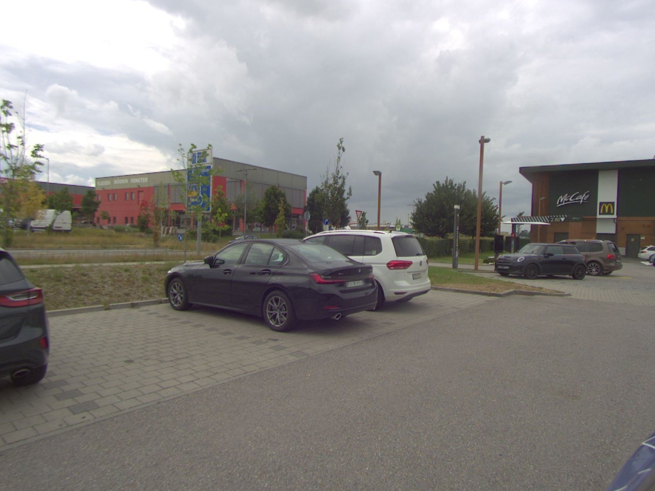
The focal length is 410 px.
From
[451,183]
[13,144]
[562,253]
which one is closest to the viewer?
[13,144]

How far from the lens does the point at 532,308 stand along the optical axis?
9015 mm

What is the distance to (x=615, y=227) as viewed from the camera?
138 ft

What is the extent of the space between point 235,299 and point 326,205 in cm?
1450

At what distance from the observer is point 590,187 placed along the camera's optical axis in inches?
1698

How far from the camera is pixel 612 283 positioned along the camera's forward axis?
14.8 meters

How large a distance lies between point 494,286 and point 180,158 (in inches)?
433

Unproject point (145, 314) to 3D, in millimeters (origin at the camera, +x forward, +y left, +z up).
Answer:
(7766, 3443, -1252)

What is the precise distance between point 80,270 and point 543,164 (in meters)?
44.2

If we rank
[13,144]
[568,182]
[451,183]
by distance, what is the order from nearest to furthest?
[13,144] < [451,183] < [568,182]

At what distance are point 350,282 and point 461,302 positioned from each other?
4.09 metres

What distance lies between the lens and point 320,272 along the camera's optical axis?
247 inches

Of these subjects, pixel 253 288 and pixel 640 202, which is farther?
pixel 640 202

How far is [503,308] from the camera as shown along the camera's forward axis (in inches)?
346

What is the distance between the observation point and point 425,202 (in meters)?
36.0

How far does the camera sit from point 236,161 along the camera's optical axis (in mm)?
64653

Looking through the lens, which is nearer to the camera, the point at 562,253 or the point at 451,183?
the point at 562,253

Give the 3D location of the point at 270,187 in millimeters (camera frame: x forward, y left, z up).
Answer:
(60385, 8453, 8209)

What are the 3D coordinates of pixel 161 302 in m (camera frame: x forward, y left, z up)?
(9.04, 3.66, -1.21)

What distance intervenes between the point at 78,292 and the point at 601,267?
72.2 feet

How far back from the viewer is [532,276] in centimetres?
1626

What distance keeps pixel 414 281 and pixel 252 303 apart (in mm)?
3410

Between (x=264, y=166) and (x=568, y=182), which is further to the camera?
(x=264, y=166)
